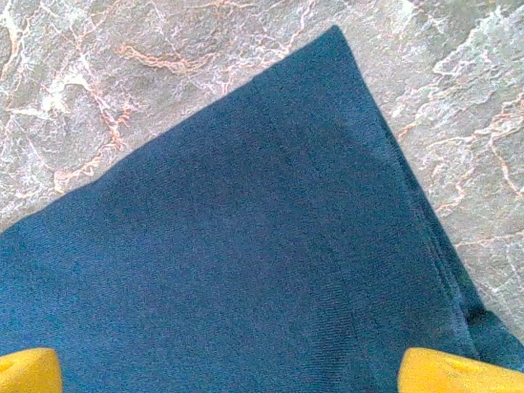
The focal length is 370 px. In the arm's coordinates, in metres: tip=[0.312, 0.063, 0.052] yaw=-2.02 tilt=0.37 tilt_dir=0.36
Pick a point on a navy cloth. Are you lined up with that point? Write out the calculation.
Navy cloth: pixel (231, 293)
Where the gripper would land: (257, 308)
Gap right in the image ≈ -0.009 m
Gap up in the image ≈ 0.005 m
Image right, in the arm's axes = (cos(yaw), sin(yaw)) = (cos(-2.02), sin(-2.02)) = (-0.434, -0.901)
Image up, in the arm's axes = (-sin(yaw), cos(yaw)) = (0.901, -0.434)
Move = gap right × image right + gap up × image up = -0.009 × (-0.434, -0.901) + 0.005 × (0.901, -0.434) = (0.008, 0.006) m
Target = tip + move = (0.312, 0.063) + (0.008, 0.006) = (0.320, 0.069) m
Length of the move = √(0.008² + 0.006²) = 0.010 m
Lined up (within 0.02 m)? 0.010 < 0.02, so yes
